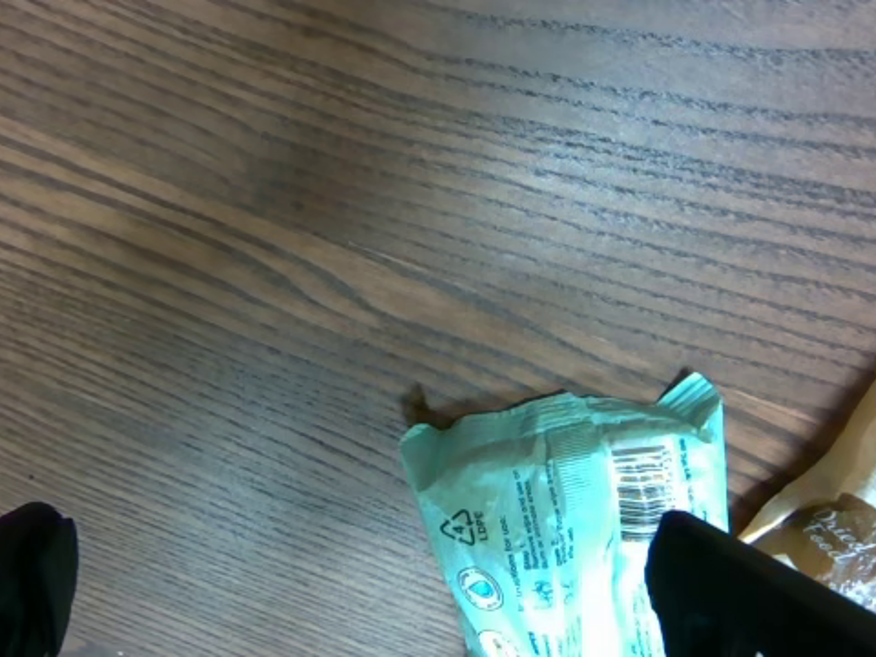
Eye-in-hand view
(1) Tell me the along-axis distance from the gripper's tips to the brown snack bag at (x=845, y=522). I need it in inches. Format: JSON
Solution: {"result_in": 1.5}
(2) What advance is still needed to bring the fingertips level with the teal packet (inches)? Format: JSON
Solution: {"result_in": 1.7}
(3) Tell me the sideways offset of the brown snack bag relative to the end effector. I need it in inches. Format: JSON Use signs: + is right.
Solution: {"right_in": 4.8}
(4) Should the end effector go left or right so it's aligned with the teal packet? Format: JSON
Solution: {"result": "right"}
